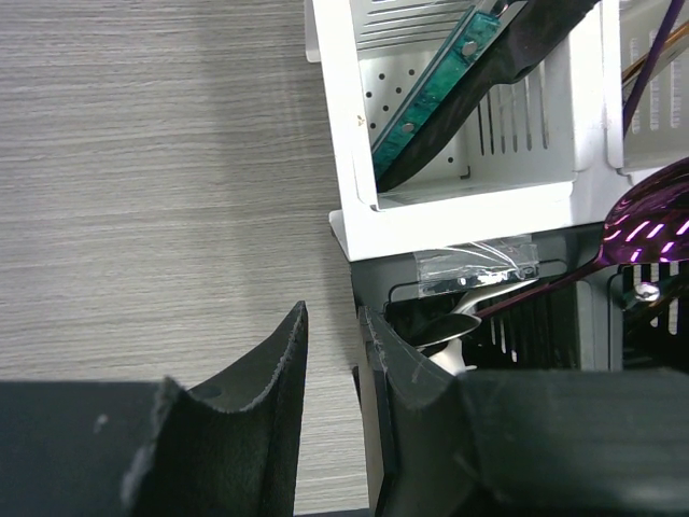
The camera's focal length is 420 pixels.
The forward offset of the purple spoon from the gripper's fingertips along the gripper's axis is 0.016m.
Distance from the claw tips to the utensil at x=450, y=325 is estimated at 0.049m.
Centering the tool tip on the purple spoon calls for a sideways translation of 0.104m right.
